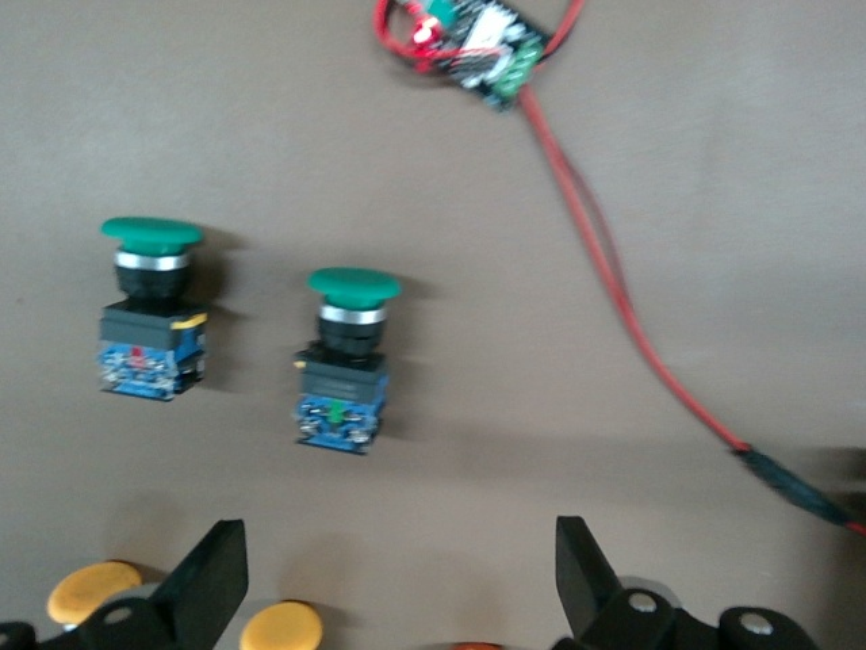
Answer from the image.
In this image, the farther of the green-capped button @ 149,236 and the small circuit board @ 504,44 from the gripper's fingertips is the small circuit board.
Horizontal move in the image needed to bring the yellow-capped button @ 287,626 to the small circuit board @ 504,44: right.
